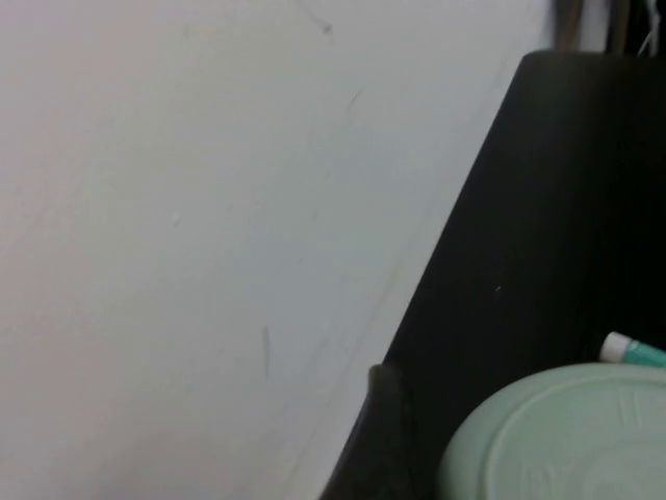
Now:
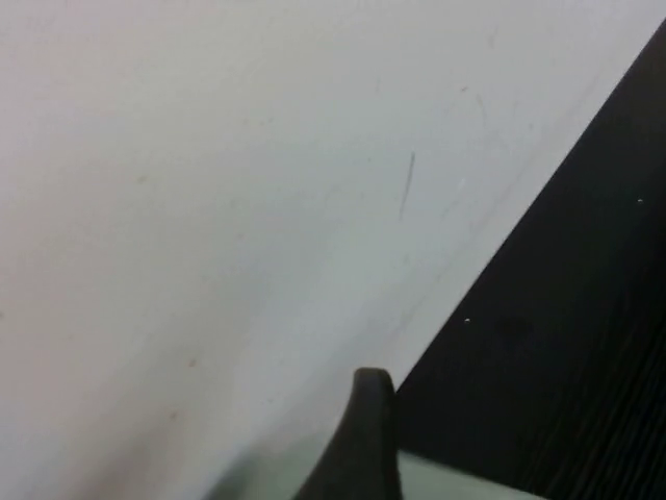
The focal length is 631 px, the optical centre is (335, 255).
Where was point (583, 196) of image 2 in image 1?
[444, 300]
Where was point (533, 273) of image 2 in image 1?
[411, 383]
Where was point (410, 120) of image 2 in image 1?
[252, 307]
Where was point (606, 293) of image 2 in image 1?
[477, 388]
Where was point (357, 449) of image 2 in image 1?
on the gripper
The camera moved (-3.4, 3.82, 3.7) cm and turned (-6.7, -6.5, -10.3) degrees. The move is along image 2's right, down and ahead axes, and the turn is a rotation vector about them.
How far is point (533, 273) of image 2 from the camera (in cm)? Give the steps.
Same point in image 1: (411, 383)
Lens distortion: small
Without the rotation = (411, 383) rotated by (6.7, 6.5, 10.3) degrees = (465, 327)
Parallax in x = 465 − 533 = -68 px
Pixels from centre = 465 − 335 = 130 px
Depth = (focal length × move right − pixels from centre × move ahead) ÷ parallax = (631 × (-3.4) − 130 × 3.7) ÷ (-68) = (-2145.4 − 481) ÷ (-68) = -2626.4 ÷ (-68) = 38.6 cm
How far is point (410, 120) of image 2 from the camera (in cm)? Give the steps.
Same point in image 1: (252, 307)
Lens distortion: small
Without the rotation = (252, 307) rotated by (6.7, 6.5, 10.3) degrees = (323, 224)
Parallax in y = 224 − 120 = 104 px
Pixels from centre = 224 − 255 = -31 px
Depth = (focal length × move down − pixels from centre × move ahead) ÷ parallax = (631 × 3.82 − (-31) × 3.7) ÷ 104 = (2410.42 − (-114.7)) ÷ 104 = 2525.12 ÷ 104 = 24.3 cm
